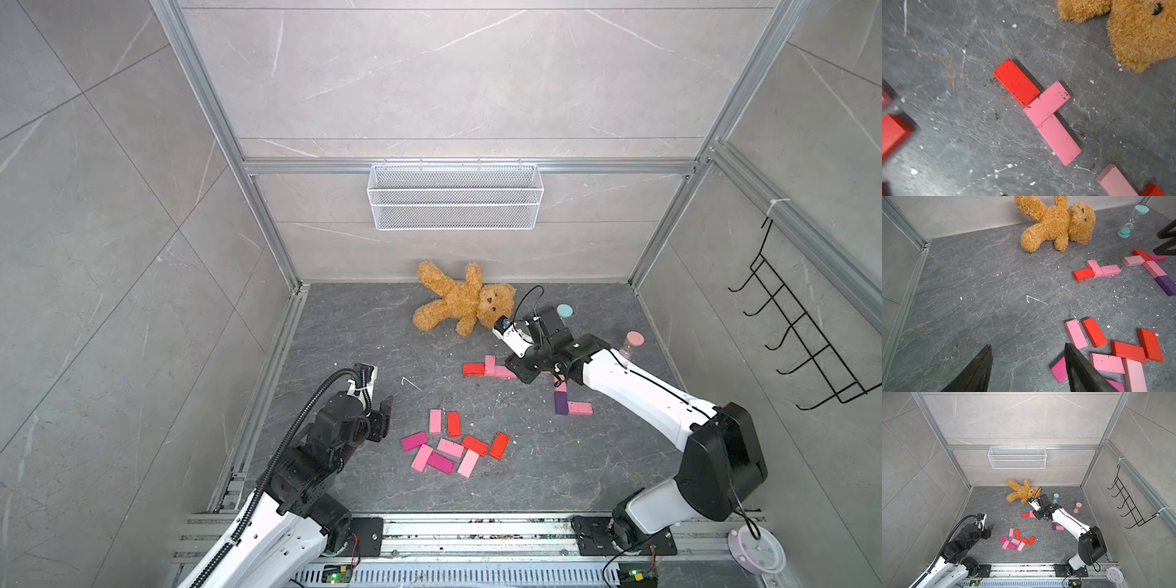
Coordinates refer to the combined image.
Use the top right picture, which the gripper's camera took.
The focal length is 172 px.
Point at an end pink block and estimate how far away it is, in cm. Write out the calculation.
Location: (1060, 141)
Edges: (1044, 121), (1074, 159)
Size in pixels = √((1074 − 1044)² + (159 − 121)²) = 48 px
Physical size ≈ 6.0 cm
Distance from the camera = focal length × physical size / size in pixels = 172 × 6.0 / 48 = 21.5 cm
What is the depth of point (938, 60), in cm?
22.8
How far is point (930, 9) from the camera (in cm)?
23.5
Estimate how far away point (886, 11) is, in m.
0.23
